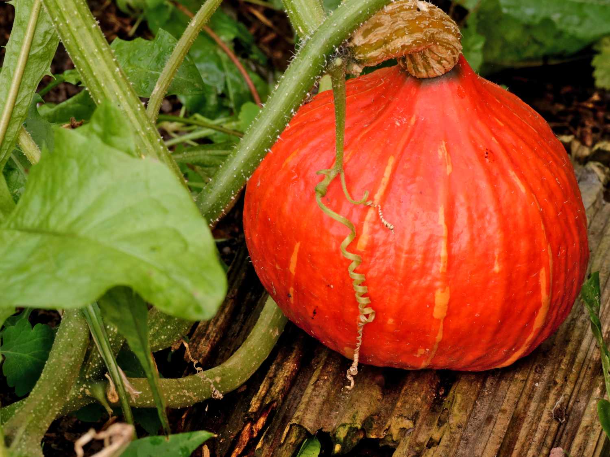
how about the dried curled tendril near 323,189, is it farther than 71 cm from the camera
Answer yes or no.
No.
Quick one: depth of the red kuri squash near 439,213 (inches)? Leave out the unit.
21.6
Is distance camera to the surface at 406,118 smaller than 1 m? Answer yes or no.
Yes.
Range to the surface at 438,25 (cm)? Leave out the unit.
54.1
